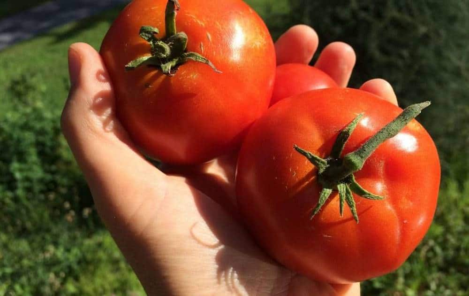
Q: How wide is the tomato at pixel column 302, row 185, for grasping purposes? A rough figure will do. Answer in a sentence.
A: I'd say 3 in.
Q: How far do you reckon the green calyx at pixel column 353, row 161 is from the tomato at pixel column 302, row 185? A rough figure will do. Tell me briefly.
A: About 1 in, straight-line.
